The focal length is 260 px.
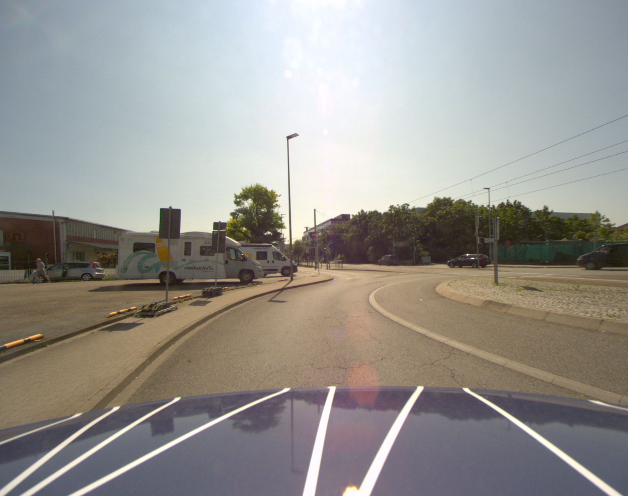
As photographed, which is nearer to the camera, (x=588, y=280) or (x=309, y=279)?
(x=588, y=280)

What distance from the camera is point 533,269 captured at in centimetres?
2033

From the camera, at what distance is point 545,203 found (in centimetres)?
5185

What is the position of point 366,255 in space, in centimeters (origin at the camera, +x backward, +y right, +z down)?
(-6313, 1332, 186)

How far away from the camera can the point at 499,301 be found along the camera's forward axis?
6488 millimetres

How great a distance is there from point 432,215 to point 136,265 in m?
44.2

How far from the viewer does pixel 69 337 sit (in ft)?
18.0

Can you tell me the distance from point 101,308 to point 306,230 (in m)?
31.7

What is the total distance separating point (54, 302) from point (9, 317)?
9.01 ft

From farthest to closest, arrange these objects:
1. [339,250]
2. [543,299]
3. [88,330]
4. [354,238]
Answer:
[339,250] → [354,238] → [543,299] → [88,330]

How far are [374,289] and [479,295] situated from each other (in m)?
4.83

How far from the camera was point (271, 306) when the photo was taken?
928 cm

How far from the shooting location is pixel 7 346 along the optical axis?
16.0 feet

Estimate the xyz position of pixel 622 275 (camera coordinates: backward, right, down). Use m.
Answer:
(-13.13, 17.32, 1.52)

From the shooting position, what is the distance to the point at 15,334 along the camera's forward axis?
551 cm

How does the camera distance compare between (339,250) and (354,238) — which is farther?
(339,250)

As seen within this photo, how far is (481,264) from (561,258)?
25.2 feet

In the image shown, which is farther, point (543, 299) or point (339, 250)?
point (339, 250)

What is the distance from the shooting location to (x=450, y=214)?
4109 cm

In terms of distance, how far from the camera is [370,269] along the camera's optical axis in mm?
29018

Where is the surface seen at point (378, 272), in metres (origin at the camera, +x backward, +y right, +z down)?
(-24.27, 6.24, 2.36)

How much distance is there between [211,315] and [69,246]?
1661 inches

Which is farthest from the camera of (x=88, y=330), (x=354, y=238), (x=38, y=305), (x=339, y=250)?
(x=339, y=250)
